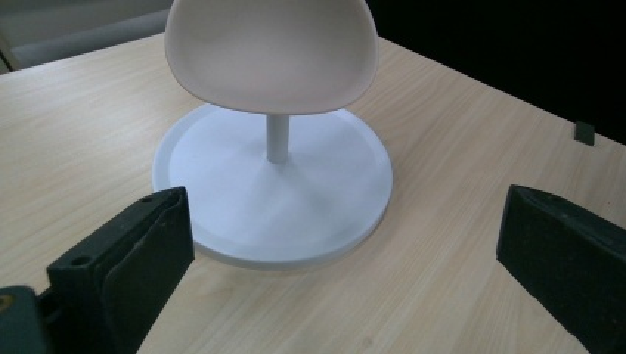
pixel <281, 39> observed depth (centimetres)	14.7
pixel <307, 254>/pixel <451, 84> farther from lens	pixel <451, 84>
depth reading for pixel <242, 294> (centimetres)	20.8
